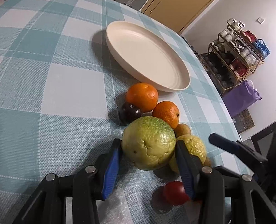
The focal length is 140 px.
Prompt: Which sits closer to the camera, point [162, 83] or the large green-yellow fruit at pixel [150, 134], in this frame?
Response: large green-yellow fruit at pixel [150, 134]

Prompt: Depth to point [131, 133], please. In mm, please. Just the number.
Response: 111

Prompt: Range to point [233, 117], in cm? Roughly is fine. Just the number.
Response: 162

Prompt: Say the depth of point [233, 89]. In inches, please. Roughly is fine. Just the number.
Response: 60

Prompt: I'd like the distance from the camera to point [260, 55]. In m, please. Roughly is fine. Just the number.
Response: 1.19

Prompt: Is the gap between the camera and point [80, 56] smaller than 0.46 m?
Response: Yep.

